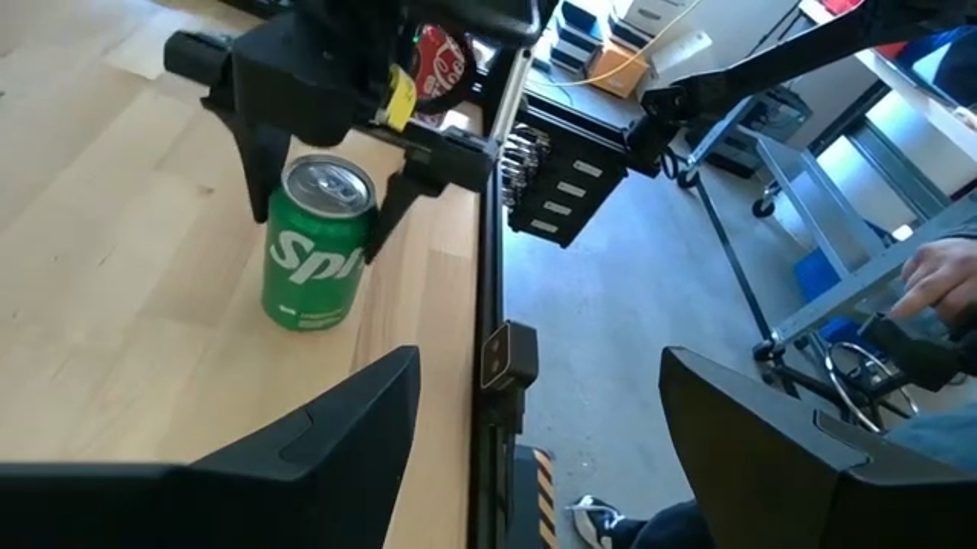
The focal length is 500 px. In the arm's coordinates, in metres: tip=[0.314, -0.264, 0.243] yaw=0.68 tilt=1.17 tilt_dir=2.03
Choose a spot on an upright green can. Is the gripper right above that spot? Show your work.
Upright green can: at (316, 241)
Spot straight below the gripper: below the image
Gap right in the image ≈ -0.057 m
Gap up in the image ≈ 0.154 m
Image right, in the arm's axes = (cos(yaw), sin(yaw)) = (cos(0.68), sin(0.68)) = (0.778, 0.629)
Image up, in the arm's axes = (-sin(yaw), cos(yaw)) = (-0.629, 0.778)
Move = gap right · image right + gap up · image up = -0.057 · (0.778, 0.629) + 0.154 · (-0.629, 0.778) = (-0.141, 0.084) m
Goal = tip + move = (0.314, -0.264) + (-0.141, 0.084) = (0.173, -0.180) m
Length of the move = √((-0.141)² + 0.084²) = 0.164 m
Lined up (within 0.02 m)? 0.164 ≥ 0.02, so no
